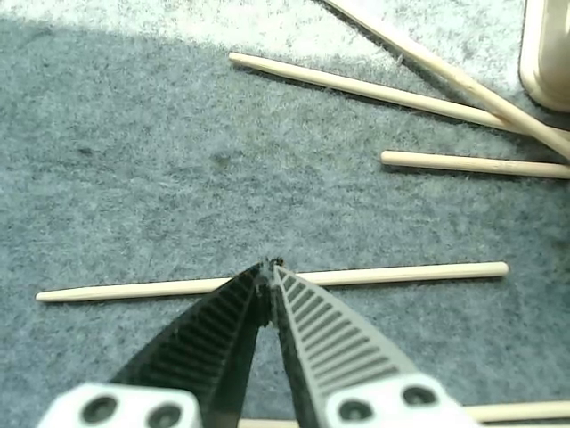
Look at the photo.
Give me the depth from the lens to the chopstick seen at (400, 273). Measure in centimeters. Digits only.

16.1

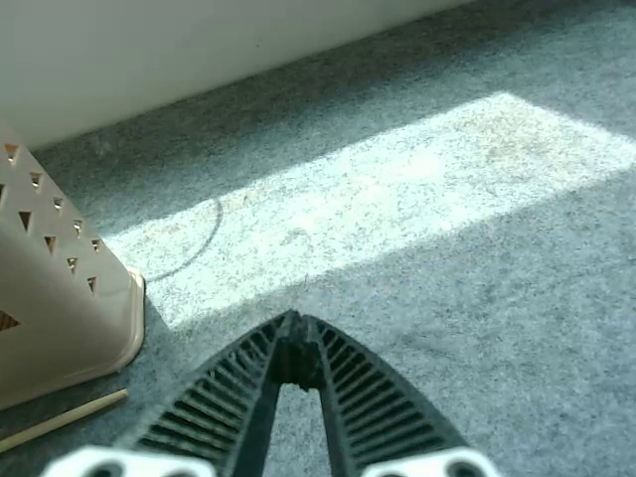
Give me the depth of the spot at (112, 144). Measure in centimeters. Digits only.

39.2

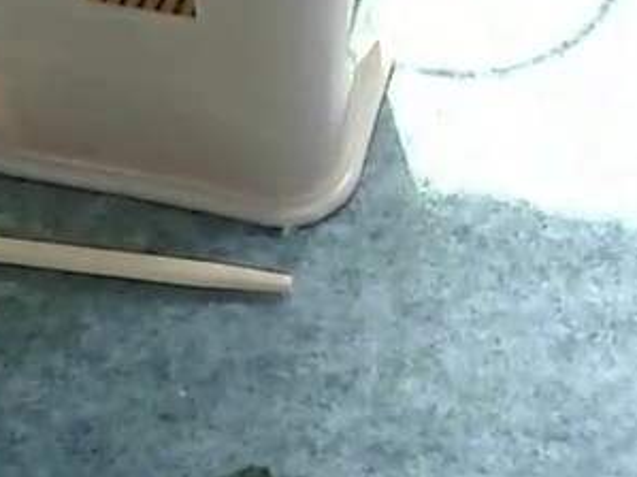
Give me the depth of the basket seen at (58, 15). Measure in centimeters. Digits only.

18.4

